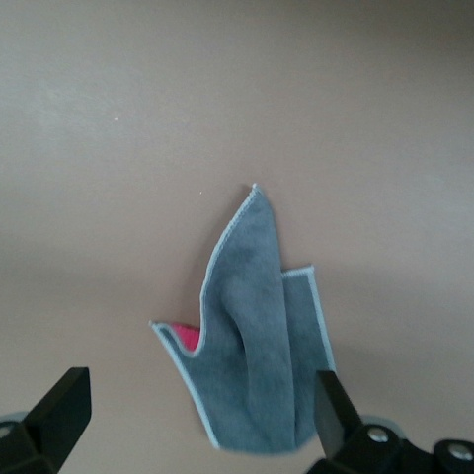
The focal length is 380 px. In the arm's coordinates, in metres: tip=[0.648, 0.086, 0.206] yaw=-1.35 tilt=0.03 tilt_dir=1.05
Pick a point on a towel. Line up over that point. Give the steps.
Towel: pixel (254, 355)
Spot straight below the gripper: (222, 283)
Gap right in the image ≈ 0.029 m
Gap up in the image ≈ -0.064 m
Image right, in the arm's axes = (cos(yaw), sin(yaw)) = (cos(-1.35), sin(-1.35)) = (0.219, -0.976)
Image up, in the arm's axes = (-sin(yaw), cos(yaw)) = (0.976, 0.219)
Move = gap right * image right + gap up * image up = 0.029 * (0.219, -0.976) + (-0.064) * (0.976, 0.219) = (-0.056, -0.042) m
Goal = tip + move = (0.648, 0.086) + (-0.056, -0.042) = (0.592, 0.044) m
Length of the move = sqrt((-0.056)^2 + (-0.042)^2) = 0.070 m
Lined up to begin with (within 0.02 m)? 0.070 >= 0.02, so no
